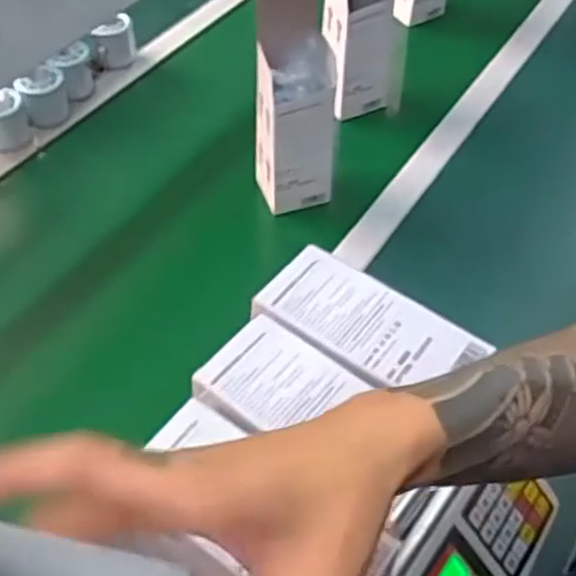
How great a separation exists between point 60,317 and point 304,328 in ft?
1.372

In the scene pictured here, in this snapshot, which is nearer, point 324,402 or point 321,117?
point 324,402

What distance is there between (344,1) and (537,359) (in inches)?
23.53

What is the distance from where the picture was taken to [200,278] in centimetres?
90.2

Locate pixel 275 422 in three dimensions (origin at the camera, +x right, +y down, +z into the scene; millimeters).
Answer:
(-8, 87, 466)

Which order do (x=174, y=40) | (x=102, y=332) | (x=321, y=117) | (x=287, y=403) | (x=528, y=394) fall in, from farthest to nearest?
(x=174, y=40) → (x=102, y=332) → (x=321, y=117) → (x=287, y=403) → (x=528, y=394)

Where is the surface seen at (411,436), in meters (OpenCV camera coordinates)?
(0.049, 0.059, 0.287)

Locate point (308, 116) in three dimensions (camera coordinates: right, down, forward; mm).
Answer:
(21, -179, 743)

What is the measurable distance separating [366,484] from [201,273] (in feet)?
2.147

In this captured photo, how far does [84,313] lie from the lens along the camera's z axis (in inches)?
33.08

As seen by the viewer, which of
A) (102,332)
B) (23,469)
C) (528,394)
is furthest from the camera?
(102,332)

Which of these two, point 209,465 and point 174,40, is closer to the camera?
point 209,465

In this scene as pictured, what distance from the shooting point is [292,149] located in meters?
0.768

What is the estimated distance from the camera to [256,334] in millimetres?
507

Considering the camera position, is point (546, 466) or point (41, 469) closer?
point (41, 469)

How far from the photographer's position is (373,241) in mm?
800

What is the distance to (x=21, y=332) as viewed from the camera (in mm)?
810

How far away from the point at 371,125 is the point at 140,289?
1.202 feet

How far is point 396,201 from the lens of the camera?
0.834 meters

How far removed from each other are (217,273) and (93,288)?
155mm

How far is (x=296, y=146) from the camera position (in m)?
0.767

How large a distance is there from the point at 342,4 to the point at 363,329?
0.473 meters

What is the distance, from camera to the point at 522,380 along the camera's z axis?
32.5 centimetres
